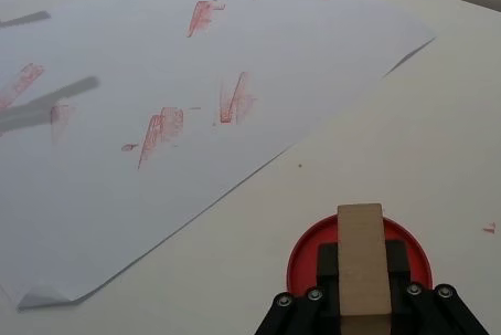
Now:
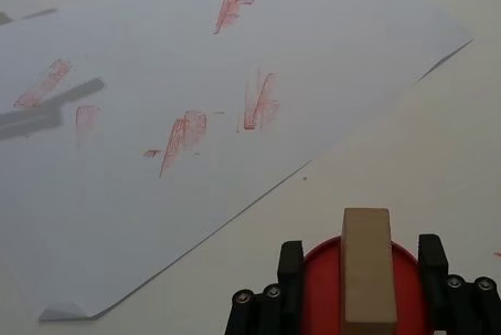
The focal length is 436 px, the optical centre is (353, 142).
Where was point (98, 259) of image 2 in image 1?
[78, 248]
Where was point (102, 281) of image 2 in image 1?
[82, 268]
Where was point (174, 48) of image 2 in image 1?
[148, 50]
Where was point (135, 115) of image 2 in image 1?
[111, 113]
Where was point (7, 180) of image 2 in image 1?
out of view
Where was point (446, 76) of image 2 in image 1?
[413, 70]
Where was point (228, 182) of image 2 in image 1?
[207, 172]
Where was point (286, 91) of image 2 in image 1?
[260, 87]
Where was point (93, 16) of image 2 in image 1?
[65, 22]
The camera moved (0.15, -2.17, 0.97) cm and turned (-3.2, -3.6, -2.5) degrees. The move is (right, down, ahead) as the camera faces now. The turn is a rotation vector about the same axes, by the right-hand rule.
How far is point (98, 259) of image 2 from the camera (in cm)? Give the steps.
In image 1: (78, 248)
Lens distortion: small
With the camera's turn undone = (78, 248) rotated by (3.2, 3.6, 2.5) degrees = (114, 208)
Disparity in y = 208 − 259 = -51 px
Pixels from centre = 208 − 142 = 66 px
Depth = (focal length × move down − pixels from centre × move ahead) ÷ disparity = (436 × (-2.17) − 66 × 0.97) ÷ (-51) = (-946.12 − 64.02) ÷ (-51) = -1010.14 ÷ (-51) = 19.8 cm
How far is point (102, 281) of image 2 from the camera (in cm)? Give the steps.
In image 1: (82, 268)
Lens distortion: small
With the camera's turn undone = (82, 268) rotated by (3.2, 3.6, 2.5) degrees = (117, 227)
Disparity in y = 227 − 281 = -54 px
Pixels from centre = 227 − 142 = 85 px
Depth = (focal length × move down − pixels from centre × move ahead) ÷ disparity = (436 × (-2.17) − 85 × 0.97) ÷ (-54) = (-946.12 − 82.45) ÷ (-54) = -1028.57 ÷ (-54) = 19.0 cm
